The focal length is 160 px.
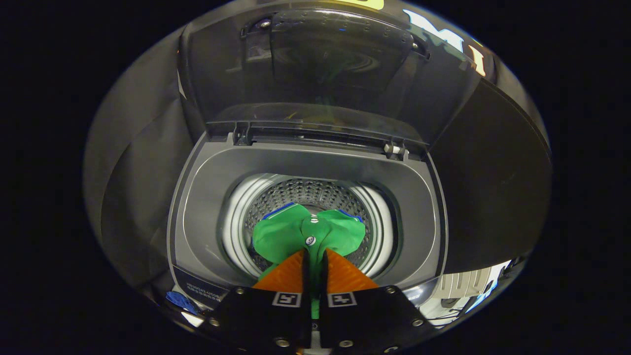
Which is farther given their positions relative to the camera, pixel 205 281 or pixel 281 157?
pixel 281 157

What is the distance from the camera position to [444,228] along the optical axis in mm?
176

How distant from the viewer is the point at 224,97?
186 millimetres

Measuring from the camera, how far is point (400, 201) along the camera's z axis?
0.800 feet

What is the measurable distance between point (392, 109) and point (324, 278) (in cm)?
26.5

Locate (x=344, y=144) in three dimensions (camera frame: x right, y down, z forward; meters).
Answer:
(0.038, -0.071, 0.241)

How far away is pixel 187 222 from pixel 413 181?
33.5cm

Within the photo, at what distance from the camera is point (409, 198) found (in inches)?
9.04

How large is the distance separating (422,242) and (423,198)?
0.256 ft

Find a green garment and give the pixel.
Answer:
(308, 232)

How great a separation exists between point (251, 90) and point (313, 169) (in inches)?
6.79

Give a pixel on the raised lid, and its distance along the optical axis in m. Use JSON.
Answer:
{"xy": [316, 64], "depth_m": 0.152}

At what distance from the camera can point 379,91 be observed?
18.6 centimetres

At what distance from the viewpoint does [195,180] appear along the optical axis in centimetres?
18.0

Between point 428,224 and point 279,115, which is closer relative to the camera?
point 428,224

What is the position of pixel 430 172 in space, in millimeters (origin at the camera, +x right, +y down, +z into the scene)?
(187, -23, 227)

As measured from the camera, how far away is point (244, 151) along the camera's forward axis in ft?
0.71

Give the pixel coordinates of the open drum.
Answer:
(312, 197)

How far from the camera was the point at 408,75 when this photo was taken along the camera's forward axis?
14.7 cm

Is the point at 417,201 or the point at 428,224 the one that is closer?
the point at 428,224
